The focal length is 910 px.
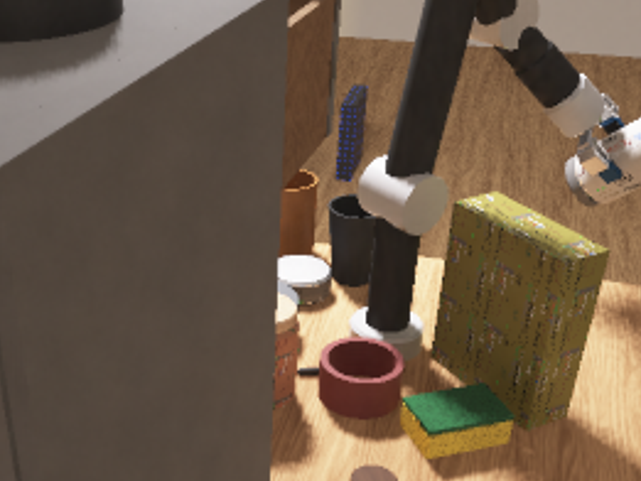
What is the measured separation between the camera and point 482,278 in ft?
3.287

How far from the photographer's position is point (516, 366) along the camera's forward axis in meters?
0.981

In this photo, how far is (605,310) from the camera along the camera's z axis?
1233 mm

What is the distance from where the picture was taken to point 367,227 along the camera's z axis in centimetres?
120.6

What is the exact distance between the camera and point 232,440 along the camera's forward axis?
557 millimetres

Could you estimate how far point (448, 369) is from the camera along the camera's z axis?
3.549ft

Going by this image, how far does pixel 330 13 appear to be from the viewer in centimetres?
71.9
